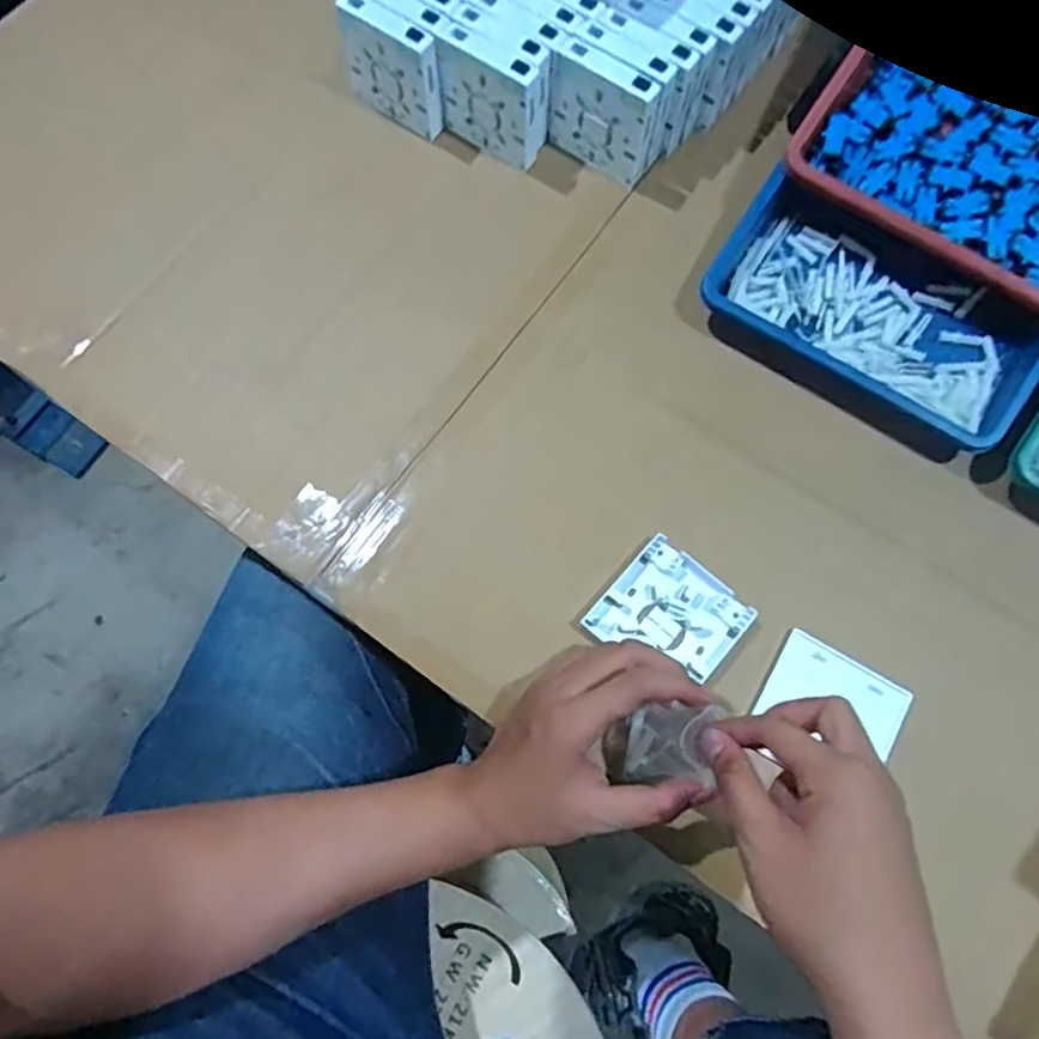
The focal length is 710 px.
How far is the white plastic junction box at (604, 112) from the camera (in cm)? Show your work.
Opposite edges: (550, 87), (657, 141)
Actual size ≈ 9.6 cm
Apparent size = √((657 − 550)² + (141 − 87)²) = 120 px
Distance = focal length × actual size / apparent size = 710 × 9.6 / 120 = 56.8 cm
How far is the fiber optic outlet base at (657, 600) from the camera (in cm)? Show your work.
Opposite edges: (614, 577), (722, 664)
Actual size ≈ 9.4 cm
Apparent size = √((722 − 614)² + (664 − 577)²) = 139 px
Distance = focal length × actual size / apparent size = 710 × 9.4 / 139 = 48.0 cm
